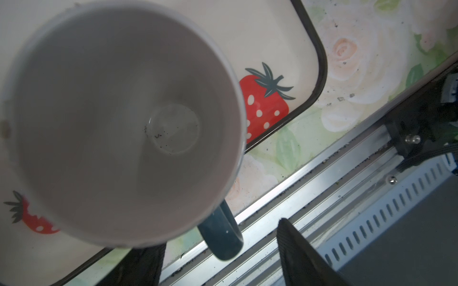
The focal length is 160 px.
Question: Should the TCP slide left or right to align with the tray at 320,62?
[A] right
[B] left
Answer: A

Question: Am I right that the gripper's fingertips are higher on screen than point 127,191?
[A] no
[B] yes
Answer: A

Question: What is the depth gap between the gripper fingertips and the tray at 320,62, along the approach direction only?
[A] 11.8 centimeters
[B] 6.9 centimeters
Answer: A

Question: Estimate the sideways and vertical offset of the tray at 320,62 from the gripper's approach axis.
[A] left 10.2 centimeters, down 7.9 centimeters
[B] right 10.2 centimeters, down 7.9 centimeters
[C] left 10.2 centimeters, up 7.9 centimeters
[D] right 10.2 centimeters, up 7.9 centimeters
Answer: D

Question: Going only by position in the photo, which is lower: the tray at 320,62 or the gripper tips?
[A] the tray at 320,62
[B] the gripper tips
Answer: B

